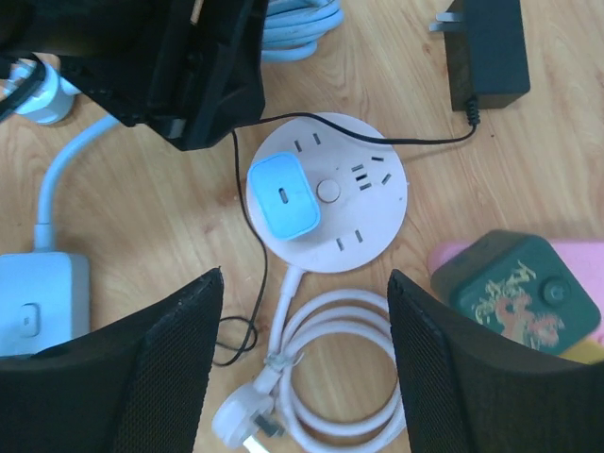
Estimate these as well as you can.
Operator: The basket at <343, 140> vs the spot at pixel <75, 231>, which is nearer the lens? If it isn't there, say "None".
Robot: None
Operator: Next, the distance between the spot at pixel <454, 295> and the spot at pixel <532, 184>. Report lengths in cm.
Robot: about 14.8 cm
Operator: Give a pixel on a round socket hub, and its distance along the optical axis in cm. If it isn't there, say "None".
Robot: <368, 203>, 25.1 cm
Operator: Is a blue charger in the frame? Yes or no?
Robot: yes
